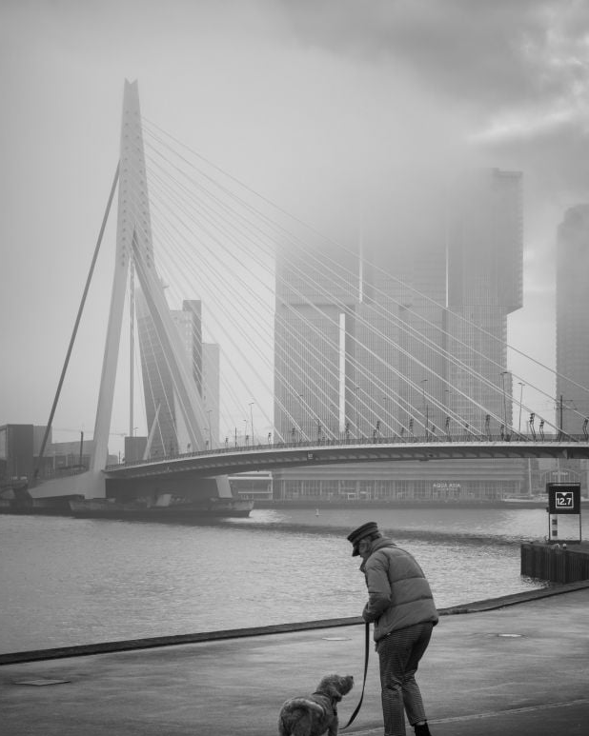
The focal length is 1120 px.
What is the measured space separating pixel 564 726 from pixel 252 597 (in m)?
32.3

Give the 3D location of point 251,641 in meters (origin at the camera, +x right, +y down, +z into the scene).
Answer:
(-0.57, 3.62, 14.86)

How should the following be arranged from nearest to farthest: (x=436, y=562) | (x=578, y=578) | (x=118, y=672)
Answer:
1. (x=118, y=672)
2. (x=578, y=578)
3. (x=436, y=562)

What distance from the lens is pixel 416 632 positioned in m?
7.92

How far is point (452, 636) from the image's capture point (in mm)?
14652

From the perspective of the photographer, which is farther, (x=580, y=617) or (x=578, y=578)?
(x=578, y=578)

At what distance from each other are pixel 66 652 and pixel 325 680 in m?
6.97

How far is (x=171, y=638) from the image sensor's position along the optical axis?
15205 millimetres

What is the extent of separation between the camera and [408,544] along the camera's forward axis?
72.0 metres

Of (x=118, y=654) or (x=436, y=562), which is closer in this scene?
(x=118, y=654)

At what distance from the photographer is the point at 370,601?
8007 millimetres

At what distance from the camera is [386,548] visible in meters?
8.14

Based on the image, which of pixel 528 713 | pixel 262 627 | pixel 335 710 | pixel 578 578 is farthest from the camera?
pixel 578 578

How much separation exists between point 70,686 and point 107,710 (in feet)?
4.94

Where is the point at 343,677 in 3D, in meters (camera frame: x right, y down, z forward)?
(0.35, 2.18, 7.89)

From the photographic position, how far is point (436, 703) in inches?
387

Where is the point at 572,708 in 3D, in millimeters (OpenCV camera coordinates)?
(2311, 2840, 9290)

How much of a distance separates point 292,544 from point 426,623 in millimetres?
66558

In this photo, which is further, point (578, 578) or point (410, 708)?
point (578, 578)

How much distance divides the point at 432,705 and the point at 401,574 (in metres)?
2.32

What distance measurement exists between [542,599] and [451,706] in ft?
35.3

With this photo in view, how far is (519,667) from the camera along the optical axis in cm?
1173

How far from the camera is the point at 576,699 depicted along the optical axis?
980cm
